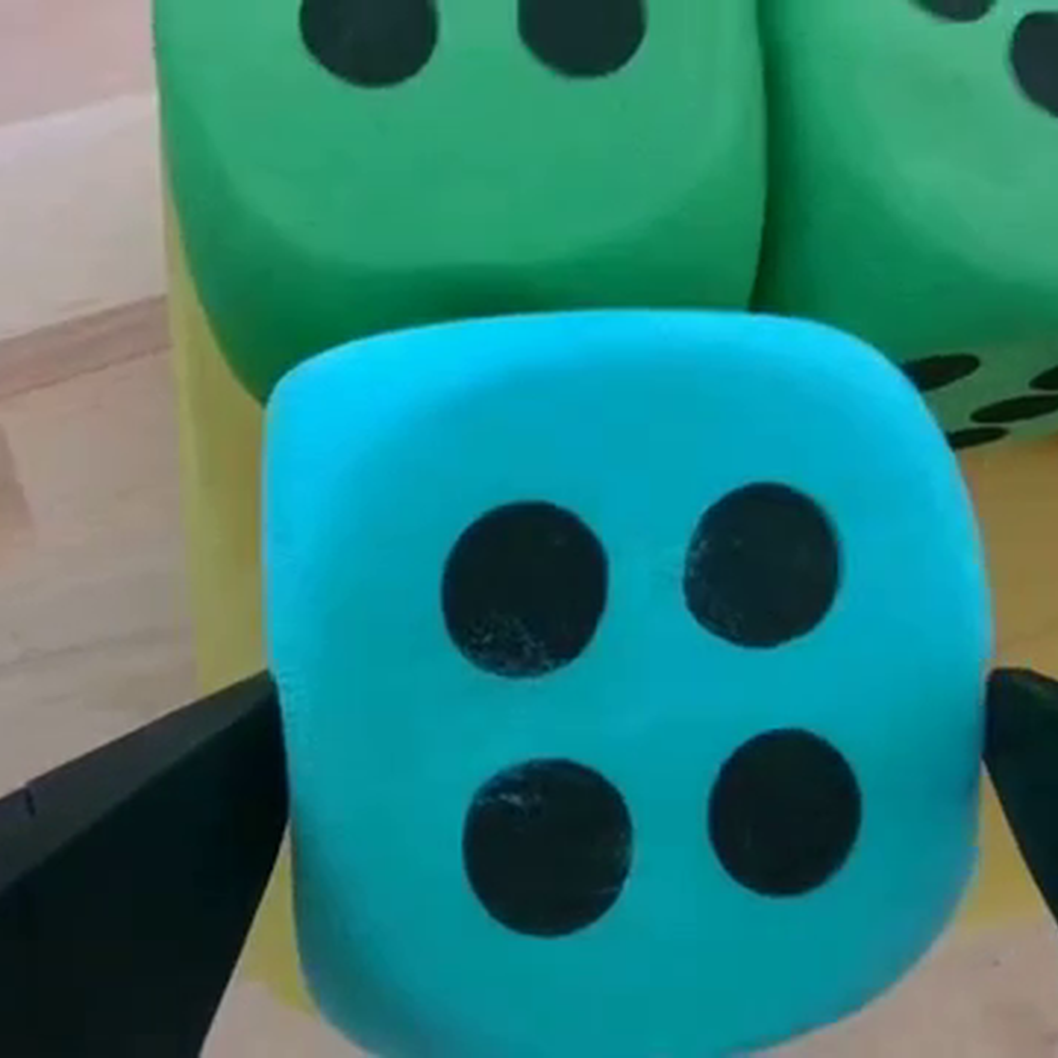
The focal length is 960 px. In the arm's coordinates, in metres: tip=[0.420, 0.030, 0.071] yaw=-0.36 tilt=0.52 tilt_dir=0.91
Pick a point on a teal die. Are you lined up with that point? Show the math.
Teal die: pixel (615, 677)
Going straight down, the gripper lands at: (652, 702)
Offset right in the image ≈ -0.007 m
Offset up in the image ≈ 0.003 m
Image right, in the arm's axes = (cos(yaw), sin(yaw)) = (cos(-0.36), sin(-0.36)) = (0.936, -0.352)
Image up, in the arm's axes = (-sin(yaw), cos(yaw)) = (0.352, 0.936)
Move = offset right × image right + offset up × image up = -0.007 × (0.936, -0.352) + 0.003 × (0.352, 0.936) = (-0.005, 0.005) m
Target = tip + move = (0.420, 0.030) + (-0.005, 0.005) = (0.415, 0.035) m
Distance to move = √((-0.005)² + 0.005²) = 0.007 m
Lined up (within 0.02 m)? 0.007 < 0.02, so yes
